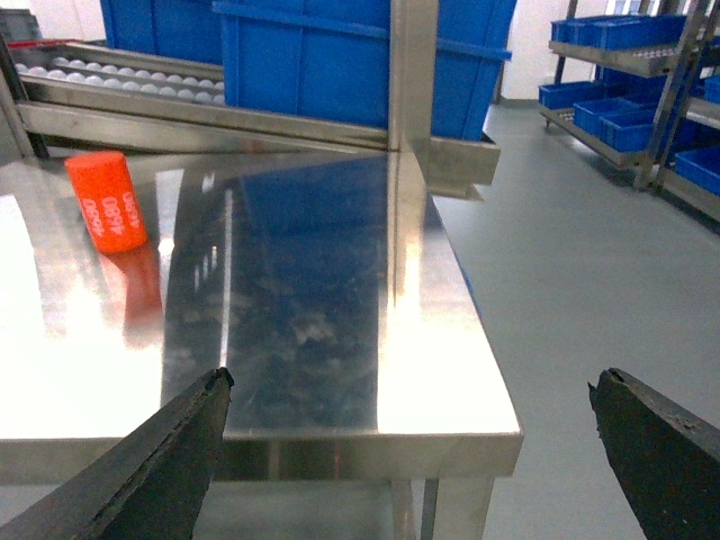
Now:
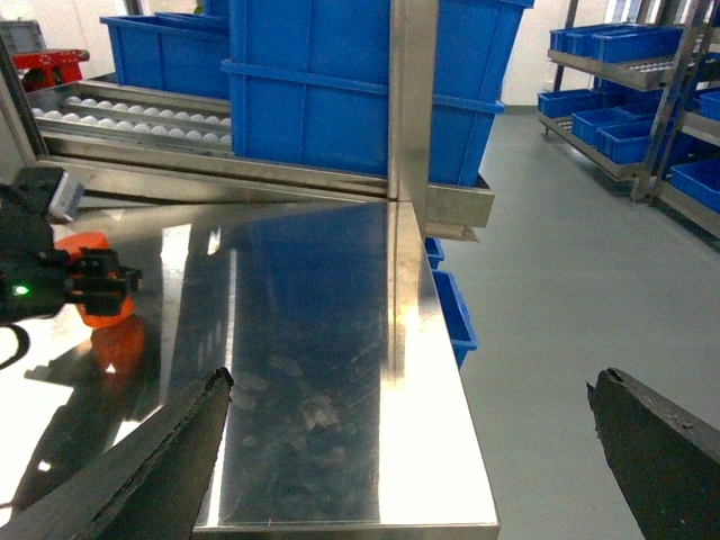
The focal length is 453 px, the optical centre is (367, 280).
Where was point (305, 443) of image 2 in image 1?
[295, 355]
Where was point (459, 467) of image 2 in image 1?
[472, 378]
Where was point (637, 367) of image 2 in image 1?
[642, 349]
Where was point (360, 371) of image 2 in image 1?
[358, 291]
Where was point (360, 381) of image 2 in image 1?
[358, 300]
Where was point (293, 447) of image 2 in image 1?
[280, 358]
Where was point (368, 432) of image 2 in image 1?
[367, 345]
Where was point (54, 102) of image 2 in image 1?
[40, 62]
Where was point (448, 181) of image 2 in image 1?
[451, 135]
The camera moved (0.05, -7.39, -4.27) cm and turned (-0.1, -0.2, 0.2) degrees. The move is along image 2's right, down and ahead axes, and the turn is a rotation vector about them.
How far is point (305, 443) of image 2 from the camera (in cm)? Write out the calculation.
Same point in image 1: (295, 355)
Lens distortion: small
Corrected for the turn = (295, 355) rotated by (0.1, 0.2, -0.2) degrees = (297, 354)
Parallax in y = 354 - 443 = -89 px
Pixels from centre = 354 - 280 = 74 px
Depth = (focal length · move down - pixels from centre · move ahead) / parallax = (453 · (-7.39) - 74 · (-4.27)) / (-89) = (-3347.67 - (-315.98)) / (-89) = -3031.69 / (-89) = 34.1 cm
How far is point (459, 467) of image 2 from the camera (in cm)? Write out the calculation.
Same point in image 1: (472, 378)
Lens distortion: small
Corrected for the turn = (472, 378) rotated by (0.1, 0.2, -0.2) degrees = (474, 377)
Parallax in y = 377 - 467 = -90 px
Pixels from centre = 377 - 280 = 97 px
Depth = (focal length · move down - pixels from centre · move ahead) / parallax = (453 · (-7.39) - 97 · (-4.27)) / (-90) = (-3347.67 - (-414.19)) / (-90) = -2933.48 / (-90) = 32.6 cm
